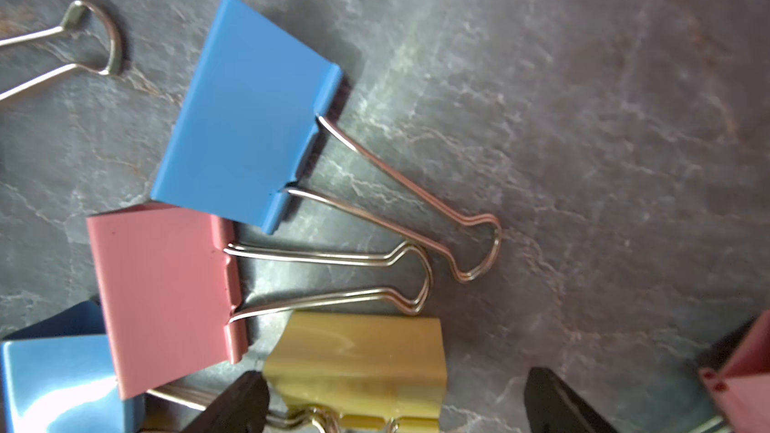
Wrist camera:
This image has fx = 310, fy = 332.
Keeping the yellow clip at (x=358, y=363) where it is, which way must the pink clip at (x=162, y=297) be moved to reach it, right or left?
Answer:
Right.
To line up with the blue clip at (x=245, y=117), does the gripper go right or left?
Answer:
Left.
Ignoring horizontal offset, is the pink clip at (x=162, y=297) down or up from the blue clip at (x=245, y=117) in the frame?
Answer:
Down.
